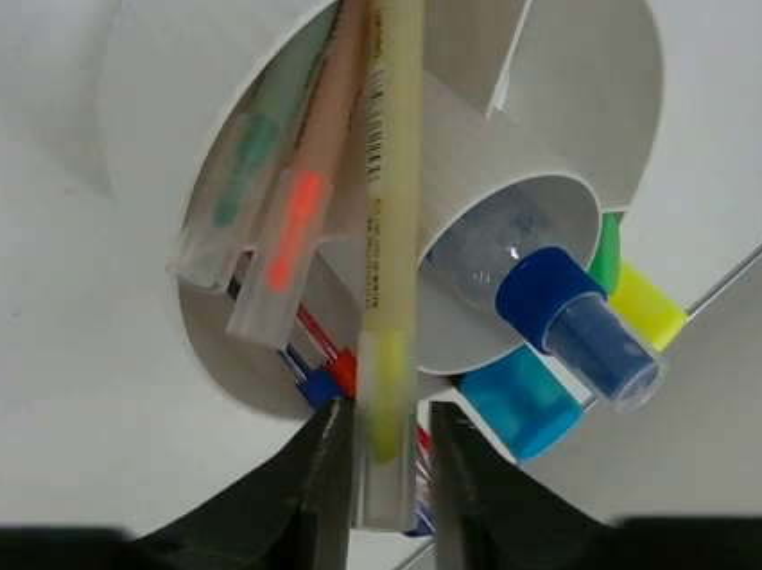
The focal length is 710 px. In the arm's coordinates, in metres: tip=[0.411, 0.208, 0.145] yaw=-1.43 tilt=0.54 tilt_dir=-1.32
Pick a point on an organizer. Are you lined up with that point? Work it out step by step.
Organizer: at (544, 45)
Going straight down, the gripper lands at: (182, 123)
Gap right in the image: about 0.103 m
Gap up in the image: about 0.022 m
Image right, in the arm's axes = (cos(yaw), sin(yaw)) = (cos(-1.43), sin(-1.43)) = (0.140, -0.990)
Image up, in the arm's axes = (-sin(yaw), cos(yaw)) = (0.990, 0.140)
Move = gap right * image right + gap up * image up = 0.103 * (0.140, -0.990) + 0.022 * (0.990, 0.140) = (0.036, -0.099) m
New position = tip + move = (0.411, 0.208) + (0.036, -0.099) = (0.447, 0.109) m
Length of the move = sqrt(0.036^2 + (-0.099)^2) = 0.105 m
Lined up (within 0.02 m)? 0.105 >= 0.02, so no
